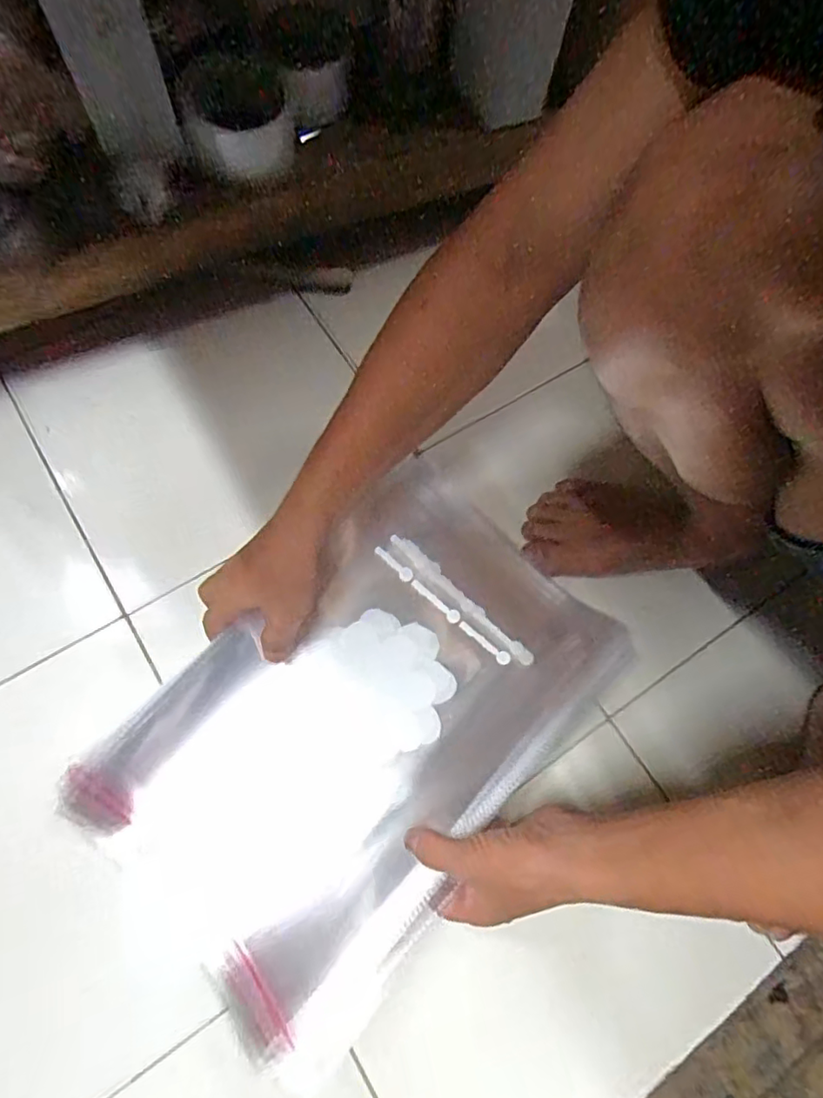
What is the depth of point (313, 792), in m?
0.446
